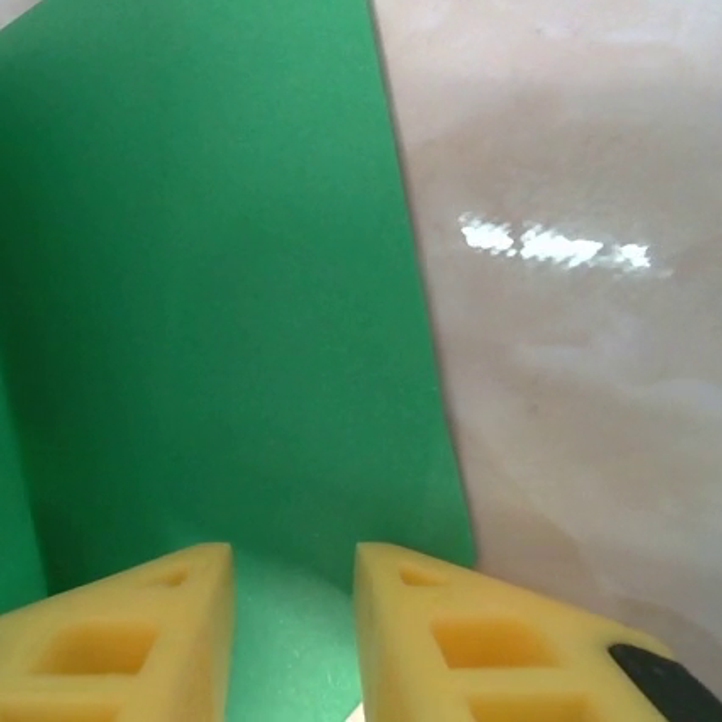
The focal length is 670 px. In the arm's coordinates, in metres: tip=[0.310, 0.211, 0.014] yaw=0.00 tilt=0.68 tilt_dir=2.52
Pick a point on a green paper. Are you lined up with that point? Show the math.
Green paper: at (177, 133)
Where the gripper would land if lowered vertically: (315, 561)
Offset right in the image ≈ -0.022 m
Offset up in the image ≈ 0.064 m
Image right, in the arm's axes = (cos(yaw), sin(yaw)) = (cos(0.00), sin(0.00)) = (1.000, 0.000)
Image up, in the arm's axes = (-sin(yaw), cos(yaw)) = (0.000, 1.000)
Move = offset right × image right + offset up × image up = -0.022 × (1.000, 0.000) + 0.064 × (0.000, 1.000) = (-0.022, 0.064) m
Target = tip + move = (0.310, 0.211) + (-0.022, 0.064) = (0.288, 0.275) m
Distance to move = √((-0.022)² + 0.064²) = 0.068 m
Lined up (within 0.02 m)? 0.068 ≥ 0.02, so no
